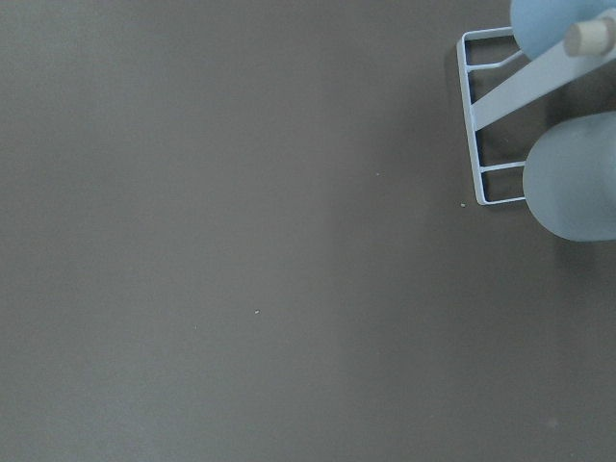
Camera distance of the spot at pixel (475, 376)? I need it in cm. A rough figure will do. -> Around 36 cm
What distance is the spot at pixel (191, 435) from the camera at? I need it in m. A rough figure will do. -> Around 0.36 m
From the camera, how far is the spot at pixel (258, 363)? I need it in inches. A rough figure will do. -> Around 14 in
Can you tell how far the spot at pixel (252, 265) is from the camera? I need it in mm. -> Around 359 mm
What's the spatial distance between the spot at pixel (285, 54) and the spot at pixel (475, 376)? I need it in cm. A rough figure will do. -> Around 30 cm
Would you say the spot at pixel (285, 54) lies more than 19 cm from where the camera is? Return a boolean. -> True
